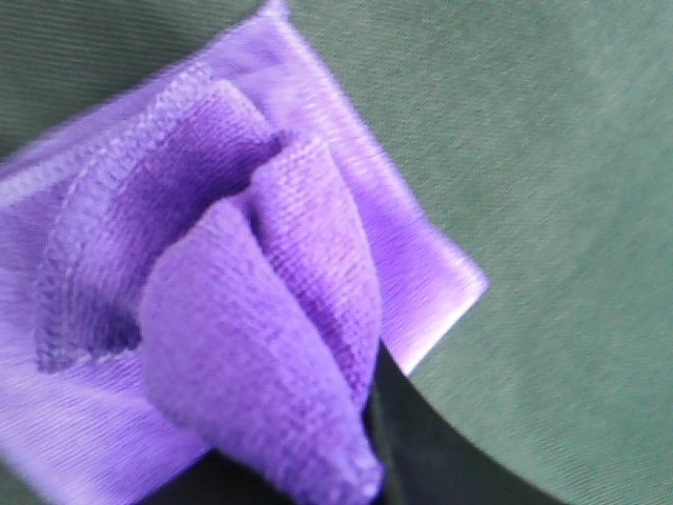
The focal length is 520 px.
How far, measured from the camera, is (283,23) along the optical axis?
180 mm

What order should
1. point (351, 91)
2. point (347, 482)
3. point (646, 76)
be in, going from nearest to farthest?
point (347, 482), point (351, 91), point (646, 76)

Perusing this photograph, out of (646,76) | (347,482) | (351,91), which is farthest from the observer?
(646,76)

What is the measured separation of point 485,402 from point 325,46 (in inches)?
6.49

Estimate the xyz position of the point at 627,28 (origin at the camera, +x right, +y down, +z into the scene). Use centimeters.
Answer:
(14.2, -9.7, 25.3)

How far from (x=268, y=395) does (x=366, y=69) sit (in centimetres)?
15.0

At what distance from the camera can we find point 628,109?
25.8 cm

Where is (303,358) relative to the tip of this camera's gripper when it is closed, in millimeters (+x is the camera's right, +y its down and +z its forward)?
(-4, -13, -47)

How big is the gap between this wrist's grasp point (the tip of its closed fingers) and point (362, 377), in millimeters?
31

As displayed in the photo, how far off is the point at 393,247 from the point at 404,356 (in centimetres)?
4.5

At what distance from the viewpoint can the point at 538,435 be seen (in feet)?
0.812

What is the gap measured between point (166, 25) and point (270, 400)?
136mm

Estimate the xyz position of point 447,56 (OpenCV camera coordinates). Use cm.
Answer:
(4.5, -7.0, 20.9)

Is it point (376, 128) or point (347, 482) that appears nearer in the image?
point (347, 482)

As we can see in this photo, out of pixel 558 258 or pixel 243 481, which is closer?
pixel 243 481

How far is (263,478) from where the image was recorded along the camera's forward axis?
0.063 m

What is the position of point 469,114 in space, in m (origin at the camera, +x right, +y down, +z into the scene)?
(0.056, -0.048, 0.217)

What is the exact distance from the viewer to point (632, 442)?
27.9cm

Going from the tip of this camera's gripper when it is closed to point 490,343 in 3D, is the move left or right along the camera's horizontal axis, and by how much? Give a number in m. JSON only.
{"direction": "right", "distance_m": 0.069}

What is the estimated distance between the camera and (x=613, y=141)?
256mm

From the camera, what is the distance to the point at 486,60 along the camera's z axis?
0.218 m

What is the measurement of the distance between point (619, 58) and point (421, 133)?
4.77 inches

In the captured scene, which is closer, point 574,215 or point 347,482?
point 347,482

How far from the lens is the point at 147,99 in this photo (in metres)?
0.162

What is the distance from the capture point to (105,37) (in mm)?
157

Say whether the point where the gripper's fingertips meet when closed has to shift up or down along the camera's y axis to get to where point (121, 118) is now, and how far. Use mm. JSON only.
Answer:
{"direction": "up", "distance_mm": 65}

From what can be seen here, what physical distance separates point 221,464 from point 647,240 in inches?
10.76
